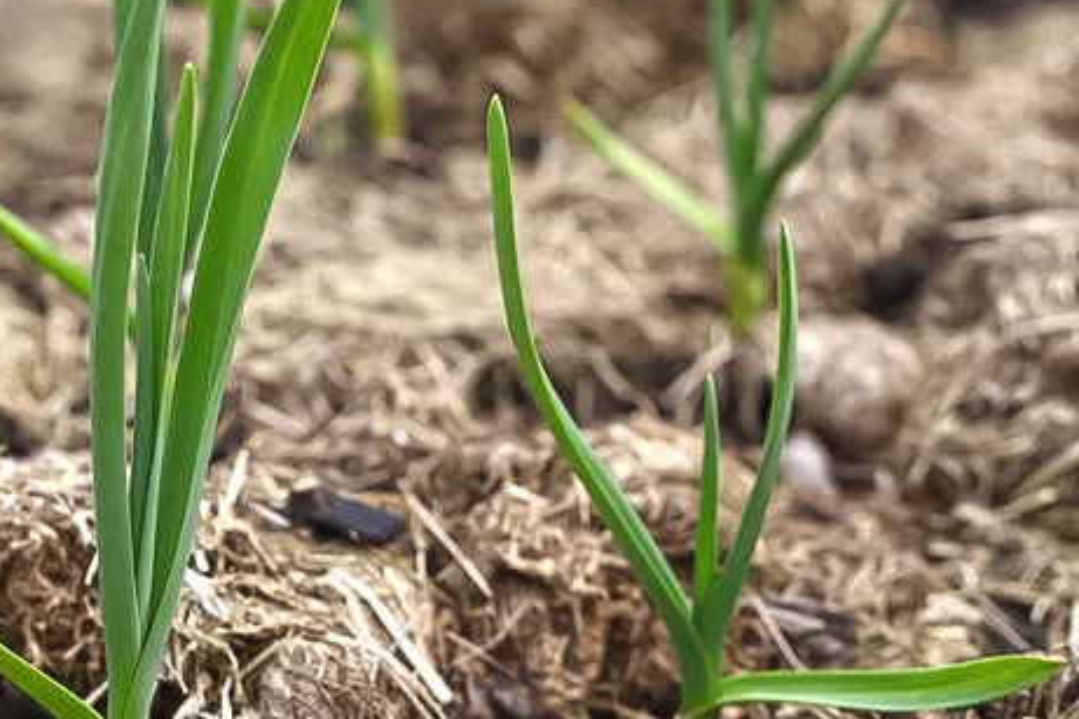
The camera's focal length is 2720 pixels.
(1) Give me the range from the camera to the curved green leaf at (576, 443). Measure in m.
Solution: 0.657 metres
(2) What's the distance from my viewpoint to the clump of green shoots at (726, 572) in m?
Solution: 0.675 metres
(3) What length does the curved green leaf at (576, 443) have in m?
Solution: 0.153 metres
